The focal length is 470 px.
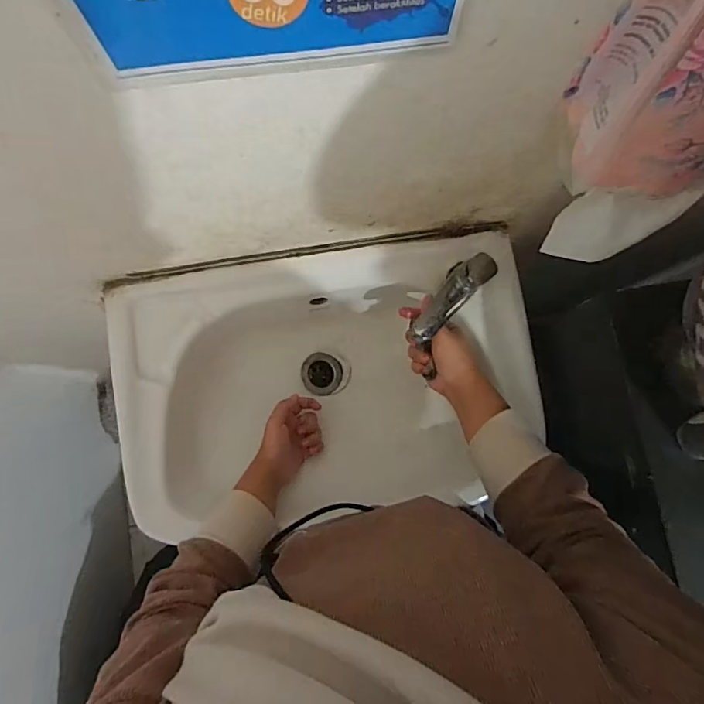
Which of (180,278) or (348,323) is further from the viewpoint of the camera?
(348,323)

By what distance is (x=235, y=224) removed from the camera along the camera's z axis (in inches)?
18.76

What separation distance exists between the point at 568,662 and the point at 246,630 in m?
0.184

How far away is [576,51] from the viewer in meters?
0.313

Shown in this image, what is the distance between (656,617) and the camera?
28.6 cm

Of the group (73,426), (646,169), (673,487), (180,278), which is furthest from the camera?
(73,426)

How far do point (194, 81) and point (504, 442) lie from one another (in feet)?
1.366

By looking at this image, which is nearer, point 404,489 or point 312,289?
point 312,289

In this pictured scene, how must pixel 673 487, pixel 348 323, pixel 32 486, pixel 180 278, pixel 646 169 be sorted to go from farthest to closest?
pixel 32 486 > pixel 348 323 > pixel 180 278 > pixel 673 487 > pixel 646 169

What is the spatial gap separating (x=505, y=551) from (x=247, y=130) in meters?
0.358

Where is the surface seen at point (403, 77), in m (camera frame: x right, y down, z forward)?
(0.034, -0.180, 0.310)

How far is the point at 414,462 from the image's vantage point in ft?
2.225

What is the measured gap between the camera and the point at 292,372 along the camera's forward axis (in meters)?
0.718

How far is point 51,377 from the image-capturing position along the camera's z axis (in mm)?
1023

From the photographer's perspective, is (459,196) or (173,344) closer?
(459,196)

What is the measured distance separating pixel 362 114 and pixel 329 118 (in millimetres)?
25

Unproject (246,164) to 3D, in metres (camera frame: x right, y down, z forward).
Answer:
(-0.085, -0.151, 0.380)

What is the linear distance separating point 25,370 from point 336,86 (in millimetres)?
936

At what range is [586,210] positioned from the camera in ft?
1.289

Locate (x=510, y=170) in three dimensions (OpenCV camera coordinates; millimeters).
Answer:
(157, -179, 466)

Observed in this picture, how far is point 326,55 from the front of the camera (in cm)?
27.8

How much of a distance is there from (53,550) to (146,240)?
2.842 feet

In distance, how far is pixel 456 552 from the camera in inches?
13.69
